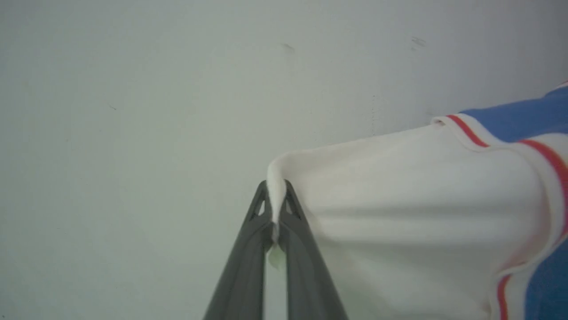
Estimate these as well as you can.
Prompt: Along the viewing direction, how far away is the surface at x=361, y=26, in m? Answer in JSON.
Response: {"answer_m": 0.284}

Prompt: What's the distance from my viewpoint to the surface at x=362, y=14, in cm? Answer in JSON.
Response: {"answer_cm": 28.2}

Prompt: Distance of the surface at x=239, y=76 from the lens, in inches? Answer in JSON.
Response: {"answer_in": 11.5}

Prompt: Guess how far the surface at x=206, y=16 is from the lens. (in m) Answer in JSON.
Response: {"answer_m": 0.284}

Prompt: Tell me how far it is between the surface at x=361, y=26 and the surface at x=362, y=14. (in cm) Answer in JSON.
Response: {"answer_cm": 1.5}

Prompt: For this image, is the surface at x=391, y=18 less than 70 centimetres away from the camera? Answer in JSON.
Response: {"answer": true}

